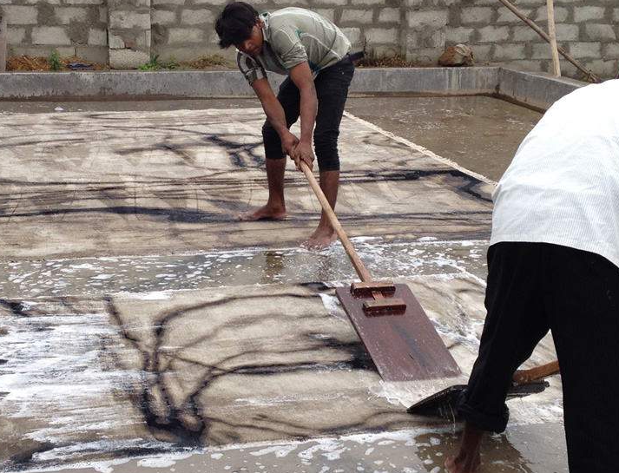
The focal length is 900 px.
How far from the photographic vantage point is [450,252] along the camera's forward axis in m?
4.74

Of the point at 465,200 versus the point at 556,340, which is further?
the point at 465,200

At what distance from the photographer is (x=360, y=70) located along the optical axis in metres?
9.79

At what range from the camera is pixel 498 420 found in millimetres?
2446

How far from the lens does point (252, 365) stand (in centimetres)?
332

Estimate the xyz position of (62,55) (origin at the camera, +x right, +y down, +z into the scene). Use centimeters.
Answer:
(-272, -199, 1001)

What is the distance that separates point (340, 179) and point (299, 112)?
4.51 ft

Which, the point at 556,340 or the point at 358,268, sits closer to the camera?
the point at 556,340

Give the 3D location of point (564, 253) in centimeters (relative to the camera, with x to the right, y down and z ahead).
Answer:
(59, 4, 207)

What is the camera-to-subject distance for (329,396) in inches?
123

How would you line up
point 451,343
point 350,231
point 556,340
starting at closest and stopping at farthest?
1. point 556,340
2. point 451,343
3. point 350,231

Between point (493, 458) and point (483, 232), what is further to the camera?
point (483, 232)

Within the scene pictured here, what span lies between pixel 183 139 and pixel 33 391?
13.6ft

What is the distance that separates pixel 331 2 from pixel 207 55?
1542 mm

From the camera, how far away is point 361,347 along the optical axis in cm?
352

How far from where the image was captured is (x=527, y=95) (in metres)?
9.40

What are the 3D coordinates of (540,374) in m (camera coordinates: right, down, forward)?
(0.68, 0.41, 2.64)

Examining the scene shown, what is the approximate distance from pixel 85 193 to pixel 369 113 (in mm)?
3934

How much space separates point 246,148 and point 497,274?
4.65 metres

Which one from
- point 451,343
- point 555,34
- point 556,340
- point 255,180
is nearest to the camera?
point 556,340

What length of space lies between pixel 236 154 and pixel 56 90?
137 inches

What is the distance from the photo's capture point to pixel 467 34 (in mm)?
10679

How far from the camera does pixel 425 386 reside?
319cm
